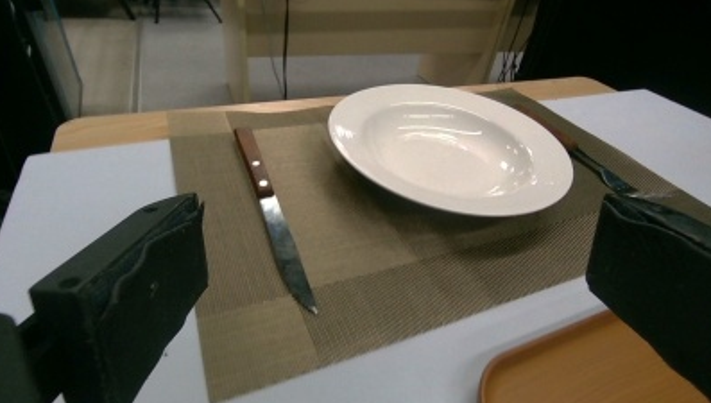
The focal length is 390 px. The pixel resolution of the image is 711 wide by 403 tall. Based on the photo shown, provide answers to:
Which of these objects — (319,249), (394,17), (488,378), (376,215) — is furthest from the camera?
(394,17)

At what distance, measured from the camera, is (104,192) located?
290 mm

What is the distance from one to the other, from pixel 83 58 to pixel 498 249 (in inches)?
101.12

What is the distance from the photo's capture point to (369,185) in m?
0.337

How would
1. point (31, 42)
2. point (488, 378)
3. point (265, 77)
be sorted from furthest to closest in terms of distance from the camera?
point (265, 77) > point (31, 42) > point (488, 378)

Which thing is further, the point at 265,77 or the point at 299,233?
the point at 265,77

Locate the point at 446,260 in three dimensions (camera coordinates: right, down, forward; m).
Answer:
(0.065, 0.042, 0.278)

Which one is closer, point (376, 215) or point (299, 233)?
point (299, 233)

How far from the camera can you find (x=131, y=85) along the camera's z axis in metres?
1.925

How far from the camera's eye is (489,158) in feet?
1.240

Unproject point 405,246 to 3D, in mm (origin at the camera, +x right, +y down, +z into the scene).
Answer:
(36, 33, 283)

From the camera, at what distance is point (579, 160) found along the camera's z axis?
1.353 ft

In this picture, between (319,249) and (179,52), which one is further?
(179,52)

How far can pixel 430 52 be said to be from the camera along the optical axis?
178.3 cm

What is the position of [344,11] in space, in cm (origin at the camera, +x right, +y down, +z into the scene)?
(-4.2, -73.3, 149.5)

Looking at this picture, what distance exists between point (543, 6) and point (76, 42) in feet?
8.270

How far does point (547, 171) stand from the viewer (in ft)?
1.084

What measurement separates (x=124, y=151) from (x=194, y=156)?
0.192ft

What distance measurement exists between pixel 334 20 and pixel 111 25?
1933 mm

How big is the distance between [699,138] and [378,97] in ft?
1.399

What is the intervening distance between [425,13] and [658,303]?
1794 mm

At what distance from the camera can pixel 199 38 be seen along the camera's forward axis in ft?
8.293

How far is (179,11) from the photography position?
9.735 ft
